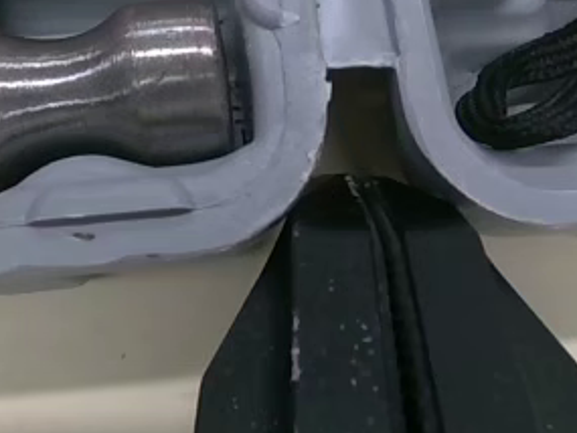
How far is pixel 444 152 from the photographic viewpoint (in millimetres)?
86

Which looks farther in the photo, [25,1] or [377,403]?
[25,1]

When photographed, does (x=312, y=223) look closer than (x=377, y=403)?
No

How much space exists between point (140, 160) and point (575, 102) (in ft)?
0.163

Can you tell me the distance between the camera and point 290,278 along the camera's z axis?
0.078 meters

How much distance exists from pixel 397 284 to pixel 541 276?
0.029 meters

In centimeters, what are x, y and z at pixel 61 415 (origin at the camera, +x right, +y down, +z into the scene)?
(-2.6, 2.3, 9.5)

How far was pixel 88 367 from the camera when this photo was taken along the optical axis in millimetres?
96

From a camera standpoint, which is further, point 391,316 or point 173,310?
point 173,310

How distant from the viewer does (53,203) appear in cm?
8.1

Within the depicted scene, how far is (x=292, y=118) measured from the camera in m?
0.084

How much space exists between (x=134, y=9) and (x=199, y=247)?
0.098ft

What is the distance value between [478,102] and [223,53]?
3.0cm

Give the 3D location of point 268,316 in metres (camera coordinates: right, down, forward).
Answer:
(-0.002, 0.010, 0.078)

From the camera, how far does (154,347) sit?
9.6cm

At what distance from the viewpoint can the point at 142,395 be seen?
0.095 m

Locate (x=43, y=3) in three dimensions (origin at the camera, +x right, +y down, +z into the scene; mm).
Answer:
(-31, -27, 99)

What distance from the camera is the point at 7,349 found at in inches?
3.77

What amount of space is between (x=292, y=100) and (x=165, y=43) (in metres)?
0.016

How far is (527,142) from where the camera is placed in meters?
0.088

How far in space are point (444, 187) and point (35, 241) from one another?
43 mm
